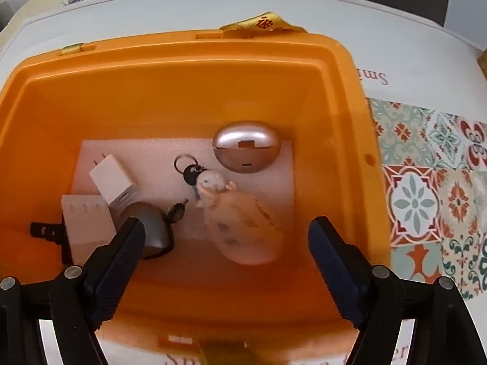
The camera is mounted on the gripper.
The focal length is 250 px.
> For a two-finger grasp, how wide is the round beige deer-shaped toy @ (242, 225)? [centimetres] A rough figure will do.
Something like 5 centimetres.
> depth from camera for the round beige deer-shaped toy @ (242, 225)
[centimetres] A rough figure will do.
Depth: 20 centimetres.
